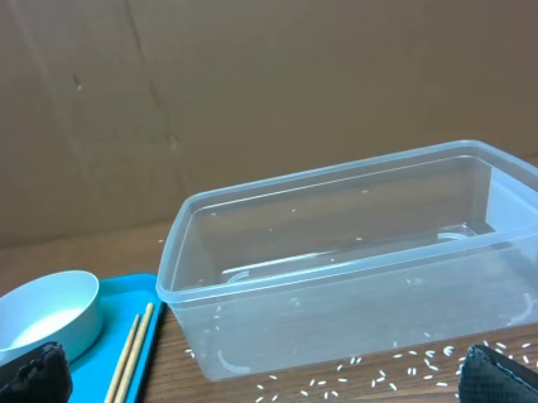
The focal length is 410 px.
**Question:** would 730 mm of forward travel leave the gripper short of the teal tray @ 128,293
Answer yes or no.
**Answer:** no

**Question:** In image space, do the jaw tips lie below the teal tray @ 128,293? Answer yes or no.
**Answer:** yes

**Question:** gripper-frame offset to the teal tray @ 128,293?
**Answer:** 160 mm left, 210 mm down and 324 mm forward

